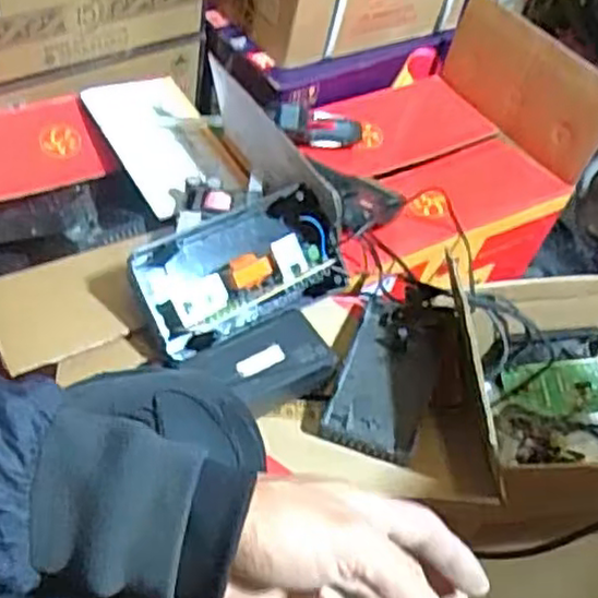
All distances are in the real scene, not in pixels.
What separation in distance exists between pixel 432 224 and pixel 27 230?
50.5 centimetres

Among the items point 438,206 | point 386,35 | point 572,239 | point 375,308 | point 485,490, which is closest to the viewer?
point 485,490

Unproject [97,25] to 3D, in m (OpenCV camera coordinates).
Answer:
(-0.263, -0.355, 0.947)

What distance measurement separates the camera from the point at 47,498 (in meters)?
0.325

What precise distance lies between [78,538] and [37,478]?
3.6 cm

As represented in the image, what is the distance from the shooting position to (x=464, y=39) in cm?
114.8

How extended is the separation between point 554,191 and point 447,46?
29.9 centimetres

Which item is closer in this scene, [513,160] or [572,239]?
[513,160]

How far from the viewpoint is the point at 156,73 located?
106.6cm

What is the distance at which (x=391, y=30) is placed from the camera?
42.95 inches

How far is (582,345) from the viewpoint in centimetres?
113.0

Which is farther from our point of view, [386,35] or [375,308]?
[386,35]

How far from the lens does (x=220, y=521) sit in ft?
1.154

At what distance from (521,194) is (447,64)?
0.265 m

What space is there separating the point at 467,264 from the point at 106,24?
0.569m

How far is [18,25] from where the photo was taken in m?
0.875

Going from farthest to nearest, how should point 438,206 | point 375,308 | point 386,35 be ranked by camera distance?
point 386,35 > point 438,206 > point 375,308

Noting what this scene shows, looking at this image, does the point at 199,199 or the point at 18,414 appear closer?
the point at 18,414

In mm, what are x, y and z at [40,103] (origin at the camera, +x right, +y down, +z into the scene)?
(-339, -258, 943)

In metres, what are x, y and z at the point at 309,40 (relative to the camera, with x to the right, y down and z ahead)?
(0.010, -0.355, 1.048)

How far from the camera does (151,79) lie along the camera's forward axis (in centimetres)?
102.2

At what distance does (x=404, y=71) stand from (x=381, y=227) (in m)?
0.315

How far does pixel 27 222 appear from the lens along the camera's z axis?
34.47 inches
